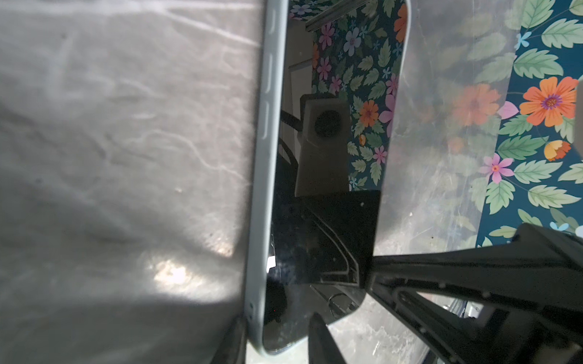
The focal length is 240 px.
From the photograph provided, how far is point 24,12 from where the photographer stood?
0.143 ft

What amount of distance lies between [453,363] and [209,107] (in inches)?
5.45

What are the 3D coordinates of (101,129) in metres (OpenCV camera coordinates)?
(-0.044, -0.011, 0.054)

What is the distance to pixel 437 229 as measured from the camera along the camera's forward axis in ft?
0.982

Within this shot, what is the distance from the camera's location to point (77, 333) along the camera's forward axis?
56 mm

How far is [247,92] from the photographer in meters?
0.081

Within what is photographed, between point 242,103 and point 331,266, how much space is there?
75 millimetres

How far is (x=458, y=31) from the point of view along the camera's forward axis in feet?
0.755

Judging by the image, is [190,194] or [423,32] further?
[423,32]

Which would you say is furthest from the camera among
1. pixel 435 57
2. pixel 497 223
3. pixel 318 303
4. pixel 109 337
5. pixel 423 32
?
pixel 497 223

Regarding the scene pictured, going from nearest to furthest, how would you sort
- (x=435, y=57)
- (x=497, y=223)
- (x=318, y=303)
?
(x=318, y=303) → (x=435, y=57) → (x=497, y=223)

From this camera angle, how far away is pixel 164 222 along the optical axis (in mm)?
67

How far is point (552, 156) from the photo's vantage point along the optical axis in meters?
0.528

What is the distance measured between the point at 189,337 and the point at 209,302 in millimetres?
12

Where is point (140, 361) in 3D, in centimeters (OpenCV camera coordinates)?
(-4.4, 5.0, 6.8)

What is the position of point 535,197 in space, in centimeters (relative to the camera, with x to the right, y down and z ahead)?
(52.4, 3.3, 55.1)

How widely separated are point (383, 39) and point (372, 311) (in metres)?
0.177

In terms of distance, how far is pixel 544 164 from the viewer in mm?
537

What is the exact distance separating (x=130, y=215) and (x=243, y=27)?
0.061 metres

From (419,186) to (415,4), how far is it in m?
0.132

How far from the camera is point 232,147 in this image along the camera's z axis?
0.080m

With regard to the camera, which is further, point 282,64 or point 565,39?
point 565,39

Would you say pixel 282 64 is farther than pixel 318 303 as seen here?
No
